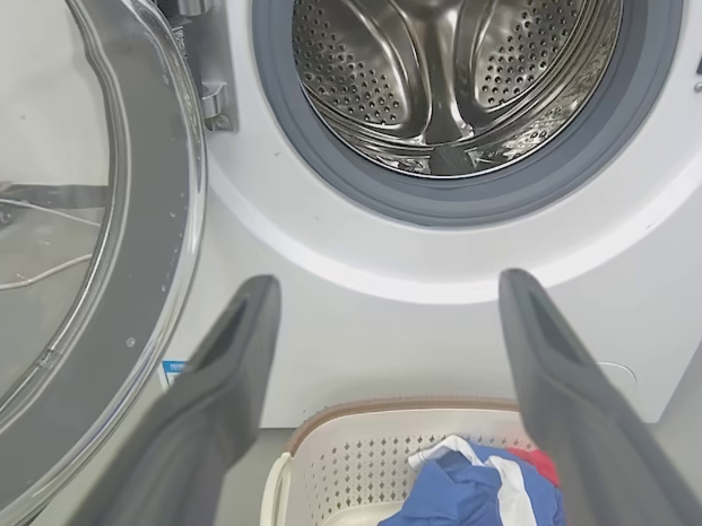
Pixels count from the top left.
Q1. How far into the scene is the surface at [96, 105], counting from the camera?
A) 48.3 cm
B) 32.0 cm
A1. B)

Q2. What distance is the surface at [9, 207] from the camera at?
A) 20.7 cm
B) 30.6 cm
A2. B)

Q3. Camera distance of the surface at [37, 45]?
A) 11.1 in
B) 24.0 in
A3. A)

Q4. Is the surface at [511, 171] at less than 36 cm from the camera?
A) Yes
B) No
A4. B)

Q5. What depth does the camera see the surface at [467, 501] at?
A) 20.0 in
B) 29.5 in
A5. A)

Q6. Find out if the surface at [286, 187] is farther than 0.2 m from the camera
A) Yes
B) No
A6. A)

